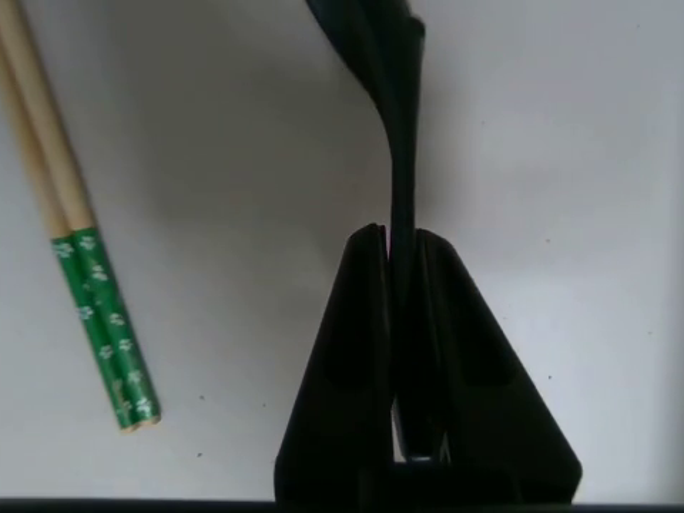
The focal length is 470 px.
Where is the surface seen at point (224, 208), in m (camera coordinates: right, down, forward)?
(-0.041, -0.017, 0.164)

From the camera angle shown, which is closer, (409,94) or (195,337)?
(409,94)

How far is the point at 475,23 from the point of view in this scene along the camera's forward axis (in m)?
0.150

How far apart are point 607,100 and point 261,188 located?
0.407 feet

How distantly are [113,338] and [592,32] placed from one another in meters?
0.195

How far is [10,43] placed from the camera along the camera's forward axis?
5.79 inches

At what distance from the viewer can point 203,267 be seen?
16.9 cm

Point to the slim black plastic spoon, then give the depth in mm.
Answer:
(396, 86), 126 mm

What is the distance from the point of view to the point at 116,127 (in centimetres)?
15.5

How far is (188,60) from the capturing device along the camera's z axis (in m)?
0.150

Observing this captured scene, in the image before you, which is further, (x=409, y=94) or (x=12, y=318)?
(x=12, y=318)

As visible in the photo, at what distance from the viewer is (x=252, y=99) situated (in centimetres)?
15.4

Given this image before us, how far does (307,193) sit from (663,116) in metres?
0.129

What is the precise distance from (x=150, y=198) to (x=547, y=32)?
0.472ft

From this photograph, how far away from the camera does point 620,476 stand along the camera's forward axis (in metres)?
0.205

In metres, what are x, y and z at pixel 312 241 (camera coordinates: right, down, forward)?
(-0.010, -0.006, 0.168)

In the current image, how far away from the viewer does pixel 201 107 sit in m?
0.154
